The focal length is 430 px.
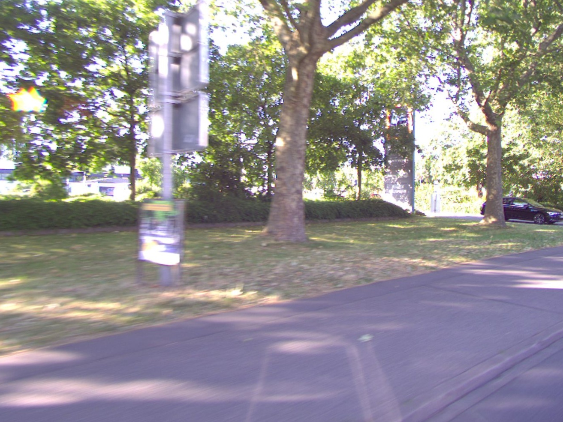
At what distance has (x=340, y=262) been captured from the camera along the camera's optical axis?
8.30 m

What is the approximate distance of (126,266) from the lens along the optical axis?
793cm

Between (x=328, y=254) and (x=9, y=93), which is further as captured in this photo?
(x=9, y=93)

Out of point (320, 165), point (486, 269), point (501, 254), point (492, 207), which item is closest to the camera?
point (486, 269)

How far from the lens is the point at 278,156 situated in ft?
35.9

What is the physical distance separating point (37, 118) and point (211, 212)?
7305 millimetres

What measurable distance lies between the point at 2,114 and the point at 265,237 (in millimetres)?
10932

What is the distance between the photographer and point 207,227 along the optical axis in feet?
56.6

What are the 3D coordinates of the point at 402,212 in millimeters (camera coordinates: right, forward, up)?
(7664, 26687, -101)

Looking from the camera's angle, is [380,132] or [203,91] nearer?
[203,91]

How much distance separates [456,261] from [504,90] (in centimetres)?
1057

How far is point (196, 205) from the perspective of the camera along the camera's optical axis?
57.5ft

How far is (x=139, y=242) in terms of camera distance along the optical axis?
6253 millimetres

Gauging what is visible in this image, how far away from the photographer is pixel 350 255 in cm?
911

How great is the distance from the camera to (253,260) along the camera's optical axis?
8.36 meters

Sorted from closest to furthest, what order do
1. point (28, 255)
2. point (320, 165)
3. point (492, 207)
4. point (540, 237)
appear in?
point (28, 255) → point (540, 237) → point (492, 207) → point (320, 165)

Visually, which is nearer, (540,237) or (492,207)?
(540,237)

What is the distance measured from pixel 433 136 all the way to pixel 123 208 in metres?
59.0

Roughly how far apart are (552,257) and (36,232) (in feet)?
48.2

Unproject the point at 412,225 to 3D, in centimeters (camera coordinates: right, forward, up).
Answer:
(602, 1945, -64)

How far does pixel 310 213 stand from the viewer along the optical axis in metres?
21.5

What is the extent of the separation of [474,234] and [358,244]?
7166mm

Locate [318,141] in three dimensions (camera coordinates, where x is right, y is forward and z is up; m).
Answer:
(2.17, 24.33, 3.85)
